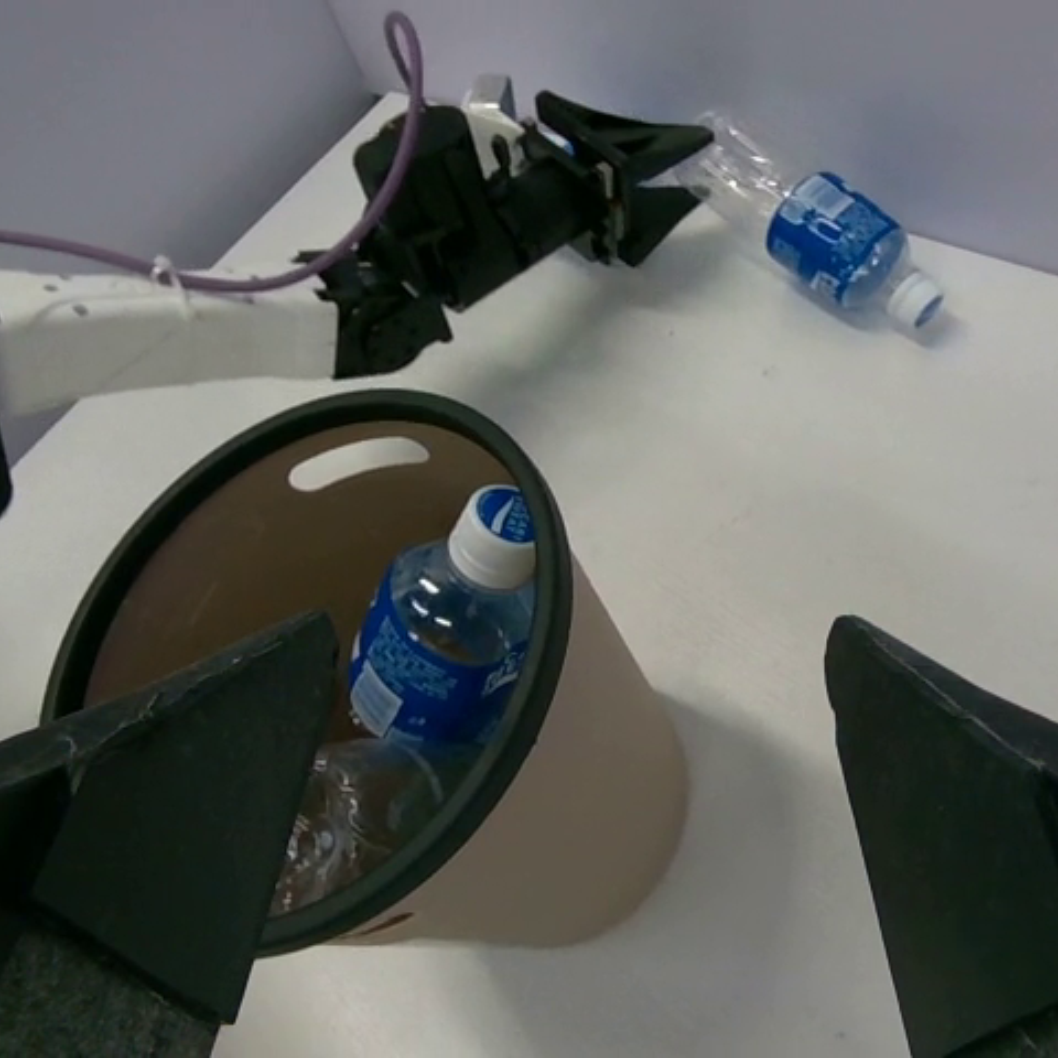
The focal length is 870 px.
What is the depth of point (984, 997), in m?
0.09
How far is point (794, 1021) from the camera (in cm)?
39.9
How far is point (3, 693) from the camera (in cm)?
65.4
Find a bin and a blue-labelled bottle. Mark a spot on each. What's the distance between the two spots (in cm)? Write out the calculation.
Bin: at (554, 838), depth: about 30.2 cm
Blue-labelled bottle: at (814, 221), depth: about 55.3 cm
Gap across the image: about 33.9 cm
Depth gap = 55.3 - 30.2 = 25.1 cm
Total distance = sqrt(gap across the image^2 + depth gap^2) = sqrt(33.9^2 + 25.1^2) = 42.2 cm
